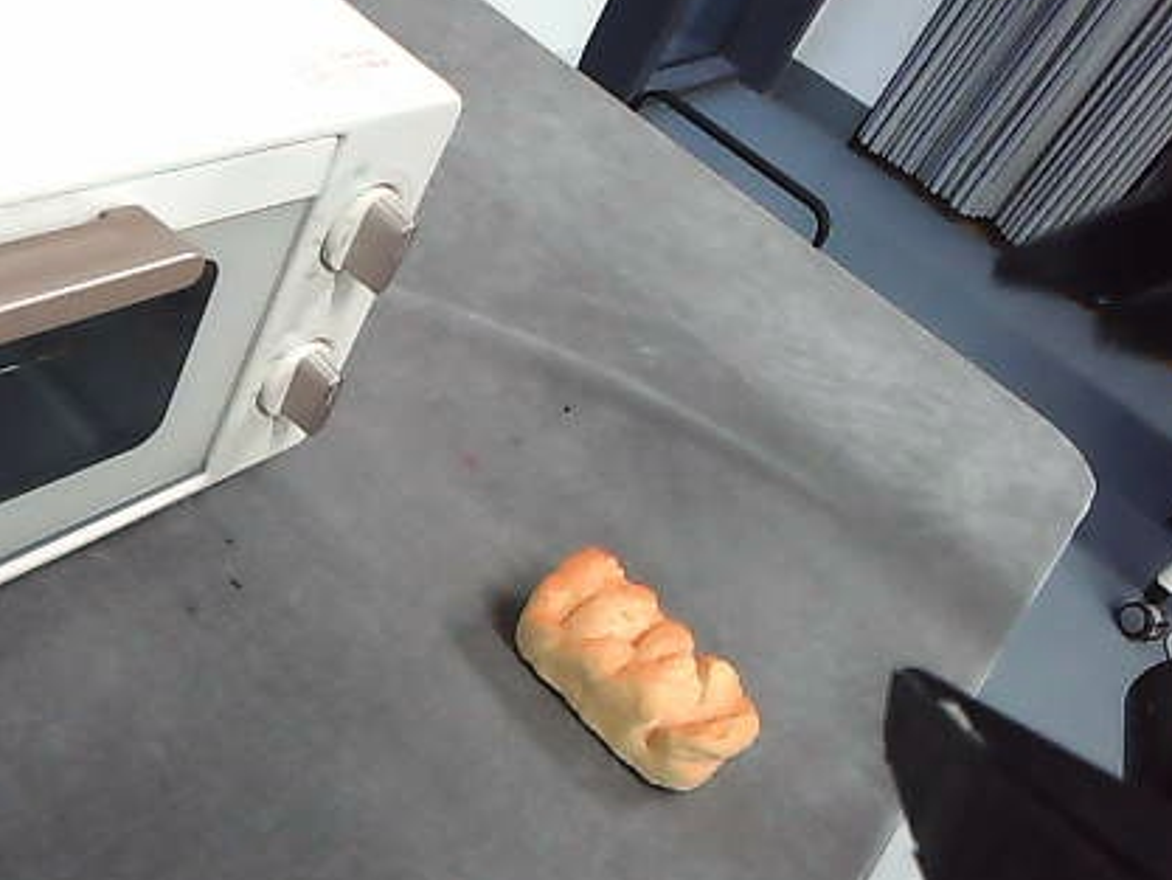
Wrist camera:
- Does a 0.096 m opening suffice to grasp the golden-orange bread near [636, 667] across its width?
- yes
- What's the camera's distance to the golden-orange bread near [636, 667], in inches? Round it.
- Estimated at 20 in.
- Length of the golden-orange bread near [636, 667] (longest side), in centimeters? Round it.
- My estimate is 10 cm.
